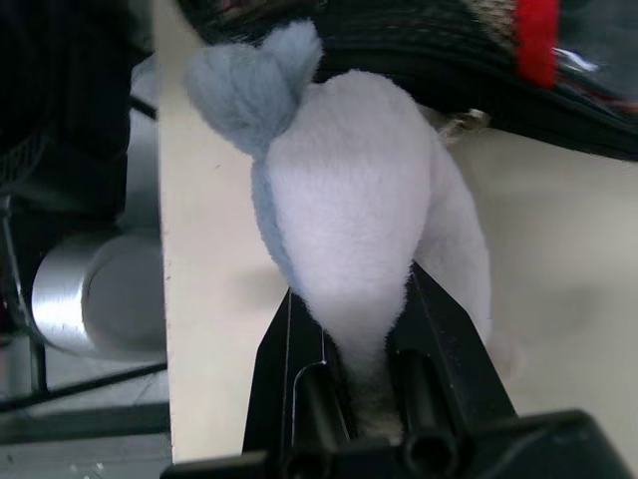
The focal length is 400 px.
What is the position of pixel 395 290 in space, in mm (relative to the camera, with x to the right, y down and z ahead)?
(14, 9, 67)

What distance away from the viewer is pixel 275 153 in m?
0.065

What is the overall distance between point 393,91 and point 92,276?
0.762 ft

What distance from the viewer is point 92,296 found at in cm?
24.2

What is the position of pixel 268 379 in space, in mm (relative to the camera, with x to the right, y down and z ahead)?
(-7, 23, 63)

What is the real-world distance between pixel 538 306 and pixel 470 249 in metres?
0.040

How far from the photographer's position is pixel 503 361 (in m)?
0.104

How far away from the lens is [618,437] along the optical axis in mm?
117

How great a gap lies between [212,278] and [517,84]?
13.0 centimetres

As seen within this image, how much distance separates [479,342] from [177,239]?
13.1 centimetres

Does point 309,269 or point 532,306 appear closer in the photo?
point 309,269

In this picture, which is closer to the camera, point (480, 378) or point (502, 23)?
point (480, 378)

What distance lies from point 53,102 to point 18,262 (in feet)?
0.347

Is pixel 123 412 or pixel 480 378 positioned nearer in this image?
pixel 480 378

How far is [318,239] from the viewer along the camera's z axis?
0.064 metres

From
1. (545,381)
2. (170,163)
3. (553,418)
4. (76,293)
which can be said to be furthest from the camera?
(76,293)

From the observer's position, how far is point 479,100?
0.125 metres

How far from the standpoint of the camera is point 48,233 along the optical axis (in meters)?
0.263

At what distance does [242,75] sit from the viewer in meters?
0.064

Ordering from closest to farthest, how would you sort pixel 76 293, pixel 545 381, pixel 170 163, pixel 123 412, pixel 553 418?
pixel 553 418 < pixel 545 381 < pixel 170 163 < pixel 76 293 < pixel 123 412

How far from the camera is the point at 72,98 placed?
26.3 centimetres

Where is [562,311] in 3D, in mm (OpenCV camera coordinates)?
(77, 22, 120)
